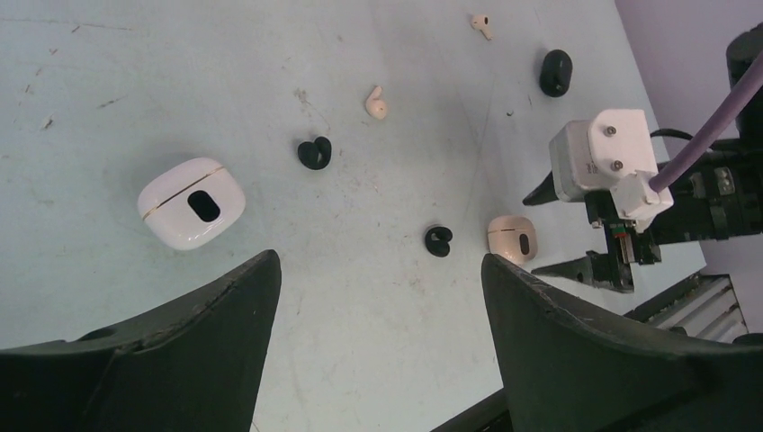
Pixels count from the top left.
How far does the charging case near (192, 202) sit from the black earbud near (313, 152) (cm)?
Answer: About 9.1 centimetres.
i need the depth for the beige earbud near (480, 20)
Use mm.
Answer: Its depth is about 415 millimetres.
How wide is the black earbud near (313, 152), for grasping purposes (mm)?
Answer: That'd be about 24 millimetres.
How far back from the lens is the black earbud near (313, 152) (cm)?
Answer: 27.4 centimetres.
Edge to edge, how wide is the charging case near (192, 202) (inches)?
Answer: Close to 2.0 inches.
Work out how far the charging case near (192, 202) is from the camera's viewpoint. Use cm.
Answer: It's about 21.5 centimetres away.
